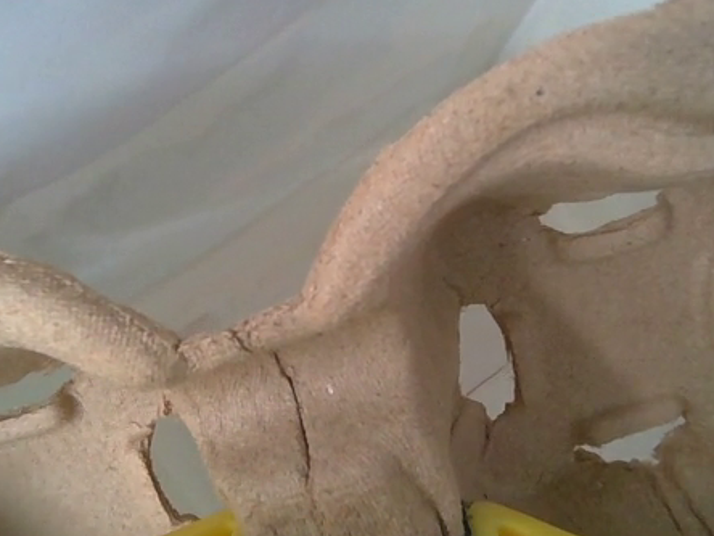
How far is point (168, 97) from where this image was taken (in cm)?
34.5

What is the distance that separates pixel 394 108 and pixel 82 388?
264 mm

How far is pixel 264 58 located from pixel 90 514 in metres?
0.280

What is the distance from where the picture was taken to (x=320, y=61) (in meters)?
0.345

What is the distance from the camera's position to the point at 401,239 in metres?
0.067

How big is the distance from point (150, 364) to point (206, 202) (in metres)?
0.284

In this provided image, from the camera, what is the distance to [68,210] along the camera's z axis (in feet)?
1.120

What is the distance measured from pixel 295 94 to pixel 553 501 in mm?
279

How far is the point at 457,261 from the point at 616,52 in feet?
0.139

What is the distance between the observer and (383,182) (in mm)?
66

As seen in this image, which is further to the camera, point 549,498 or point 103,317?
point 549,498

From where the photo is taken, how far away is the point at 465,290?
0.336ft

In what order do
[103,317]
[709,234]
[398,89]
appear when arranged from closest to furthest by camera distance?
[103,317], [709,234], [398,89]

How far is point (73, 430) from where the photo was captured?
4.37 inches

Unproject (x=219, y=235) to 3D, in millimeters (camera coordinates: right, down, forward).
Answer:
(-73, -17, 337)

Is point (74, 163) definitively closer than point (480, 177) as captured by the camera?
No

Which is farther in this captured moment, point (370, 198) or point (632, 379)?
point (632, 379)

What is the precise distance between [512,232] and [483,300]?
0.012m

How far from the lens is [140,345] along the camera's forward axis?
0.212 ft

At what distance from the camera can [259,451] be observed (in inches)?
2.74

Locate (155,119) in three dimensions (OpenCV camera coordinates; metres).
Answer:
(-0.109, -0.080, 0.344)

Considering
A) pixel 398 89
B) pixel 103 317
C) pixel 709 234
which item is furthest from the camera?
pixel 398 89

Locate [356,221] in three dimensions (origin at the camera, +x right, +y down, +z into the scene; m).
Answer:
(0.000, -0.005, 0.066)
